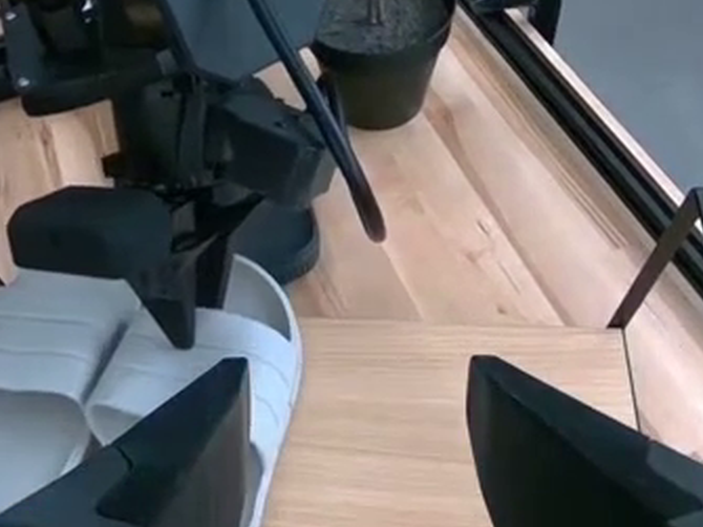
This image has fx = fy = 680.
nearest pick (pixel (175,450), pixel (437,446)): pixel (175,450)
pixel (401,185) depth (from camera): 0.554 meters
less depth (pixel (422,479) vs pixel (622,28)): pixel (422,479)
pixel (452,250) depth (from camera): 0.519 meters
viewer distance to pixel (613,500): 0.067 meters
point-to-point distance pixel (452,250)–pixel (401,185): 0.073 meters
